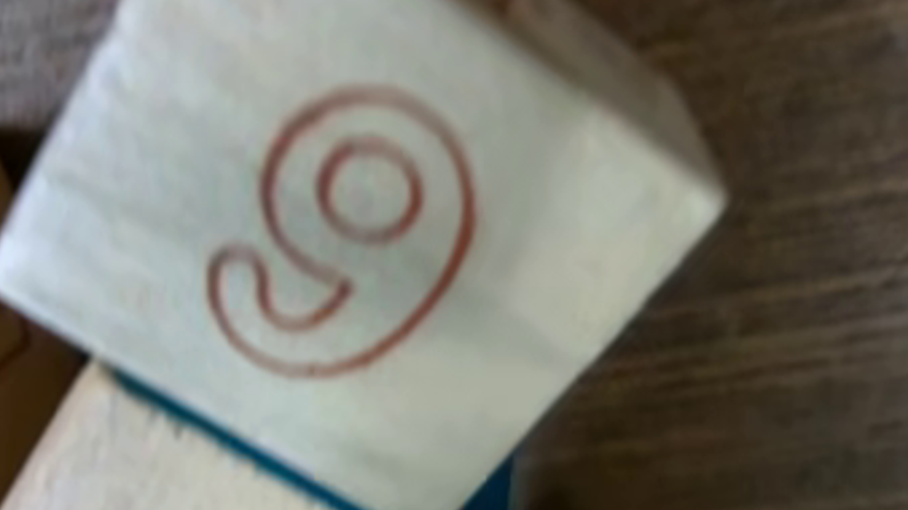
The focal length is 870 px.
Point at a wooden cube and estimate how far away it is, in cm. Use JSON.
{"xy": [372, 191], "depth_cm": 4.7}
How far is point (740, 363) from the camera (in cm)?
8.3
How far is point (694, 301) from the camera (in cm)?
8.0
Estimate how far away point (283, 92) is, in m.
0.045
